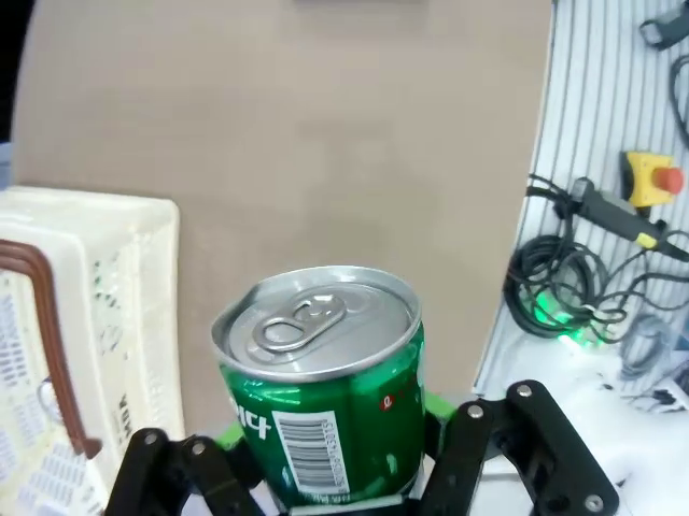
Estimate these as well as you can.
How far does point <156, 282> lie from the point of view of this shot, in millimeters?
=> I'd say 317 millimeters.
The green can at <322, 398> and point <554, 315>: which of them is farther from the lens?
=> Point <554, 315>.
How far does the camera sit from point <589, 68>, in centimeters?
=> Looks like 43.9 centimeters.
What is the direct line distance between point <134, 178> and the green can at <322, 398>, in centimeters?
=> About 37.0 centimeters, straight-line.
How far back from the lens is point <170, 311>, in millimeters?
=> It's roughly 358 millimeters from the lens.
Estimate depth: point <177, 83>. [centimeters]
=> Point <177, 83> sits about 33.0 centimeters away.
